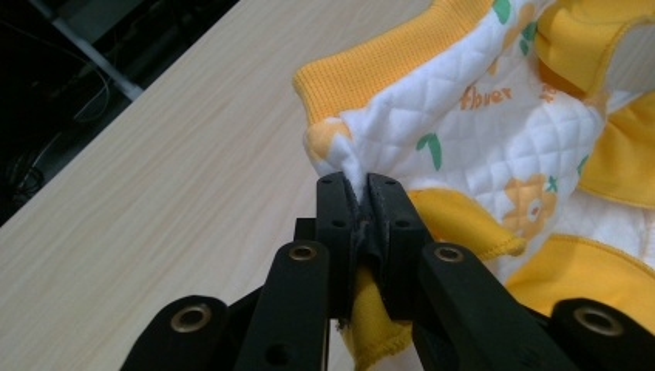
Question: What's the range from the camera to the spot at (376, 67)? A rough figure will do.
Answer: 12cm

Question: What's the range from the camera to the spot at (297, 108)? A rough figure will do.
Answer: 29cm

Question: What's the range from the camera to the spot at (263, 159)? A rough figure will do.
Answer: 27cm

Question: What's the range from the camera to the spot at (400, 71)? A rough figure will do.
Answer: 12cm

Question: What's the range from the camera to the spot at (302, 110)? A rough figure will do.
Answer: 28cm

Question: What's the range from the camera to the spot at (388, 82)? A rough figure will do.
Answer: 12cm

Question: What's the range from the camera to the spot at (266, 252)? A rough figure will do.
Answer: 23cm

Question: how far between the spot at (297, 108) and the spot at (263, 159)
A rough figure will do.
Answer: 5cm

